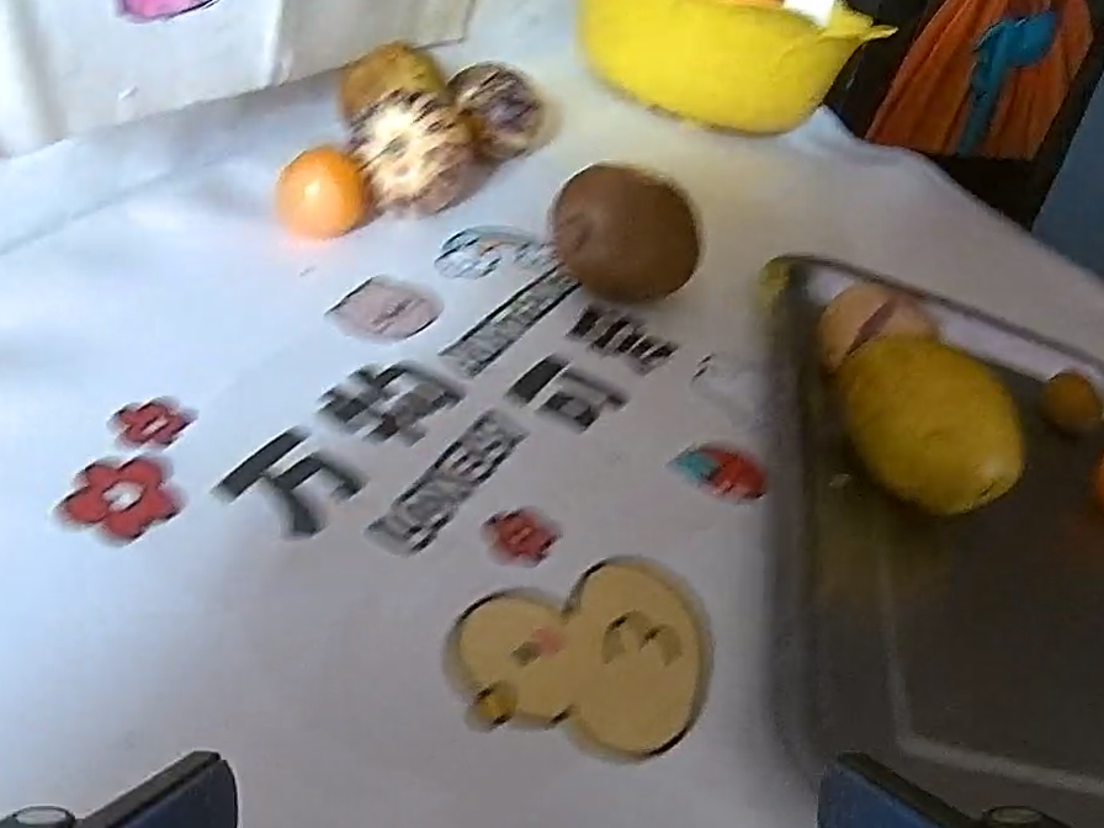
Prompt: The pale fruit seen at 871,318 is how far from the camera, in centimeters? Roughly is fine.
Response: 32 centimeters, roughly.

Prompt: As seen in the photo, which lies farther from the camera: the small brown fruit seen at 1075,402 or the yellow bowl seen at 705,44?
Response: The yellow bowl is further away.

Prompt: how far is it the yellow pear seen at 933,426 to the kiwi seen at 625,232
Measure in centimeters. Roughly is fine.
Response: Estimated: 13 centimeters.

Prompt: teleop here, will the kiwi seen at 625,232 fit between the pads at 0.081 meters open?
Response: yes

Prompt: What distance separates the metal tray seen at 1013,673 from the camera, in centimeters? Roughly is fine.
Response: Its depth is about 25 centimeters.

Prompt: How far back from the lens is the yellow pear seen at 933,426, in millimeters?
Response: It's roughly 266 millimeters from the lens.

